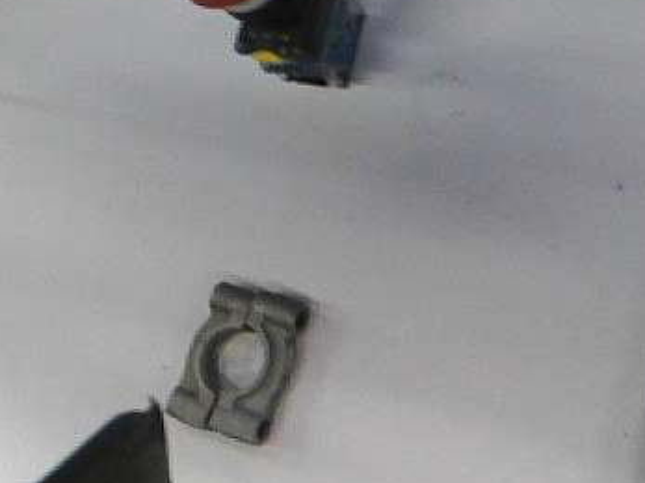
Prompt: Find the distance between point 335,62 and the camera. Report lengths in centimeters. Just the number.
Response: 34.4

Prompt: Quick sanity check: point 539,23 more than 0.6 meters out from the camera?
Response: no

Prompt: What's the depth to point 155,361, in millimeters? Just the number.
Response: 365

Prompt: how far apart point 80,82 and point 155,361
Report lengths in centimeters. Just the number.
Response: 13.6

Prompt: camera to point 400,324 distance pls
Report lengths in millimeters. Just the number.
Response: 324

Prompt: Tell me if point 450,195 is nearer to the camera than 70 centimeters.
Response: yes

